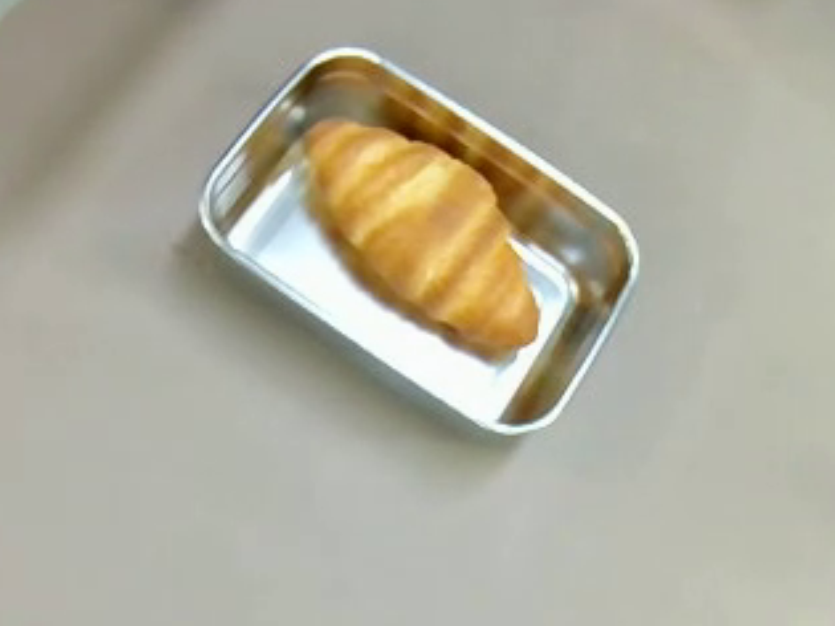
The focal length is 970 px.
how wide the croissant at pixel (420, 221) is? It measures about 74 mm.
